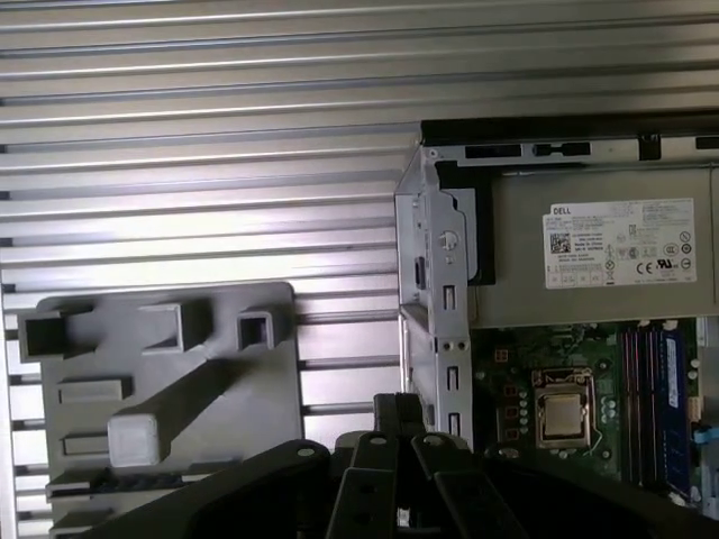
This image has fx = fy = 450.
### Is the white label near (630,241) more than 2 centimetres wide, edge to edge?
Yes.

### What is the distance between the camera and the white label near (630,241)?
About 223 millimetres.

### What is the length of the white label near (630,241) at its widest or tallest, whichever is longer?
About 78 millimetres.

